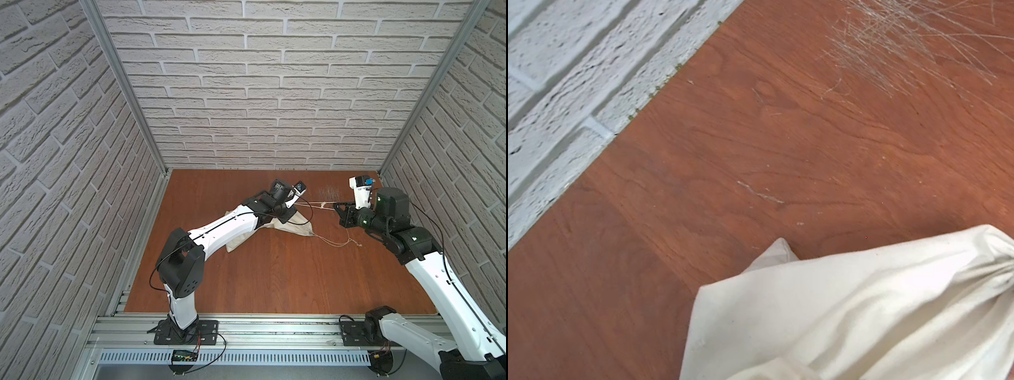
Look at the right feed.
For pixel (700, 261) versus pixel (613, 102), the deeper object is pixel (613, 102).
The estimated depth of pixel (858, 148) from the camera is 31 cm.
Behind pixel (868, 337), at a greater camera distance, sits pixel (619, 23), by 23 cm.
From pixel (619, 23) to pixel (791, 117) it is 20 cm.
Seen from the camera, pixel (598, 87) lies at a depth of 44 cm.
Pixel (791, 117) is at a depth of 35 cm.
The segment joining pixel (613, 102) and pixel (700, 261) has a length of 21 cm.
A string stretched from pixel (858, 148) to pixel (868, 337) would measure 17 cm.
